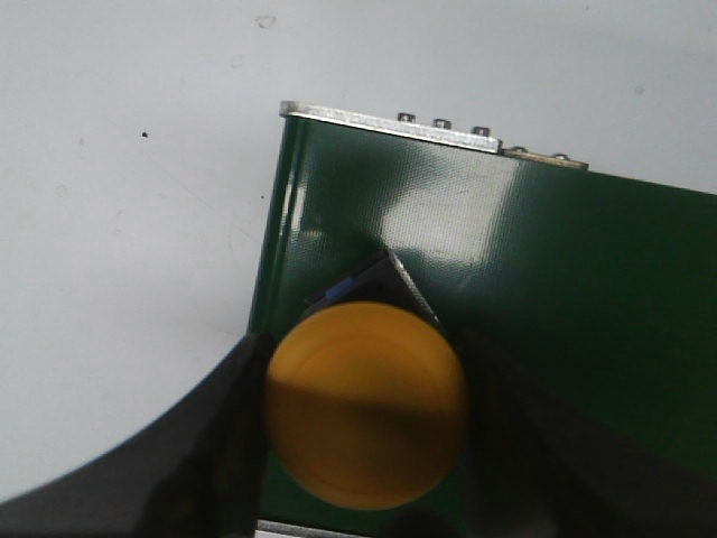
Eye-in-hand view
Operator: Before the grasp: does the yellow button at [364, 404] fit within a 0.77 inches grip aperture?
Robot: no
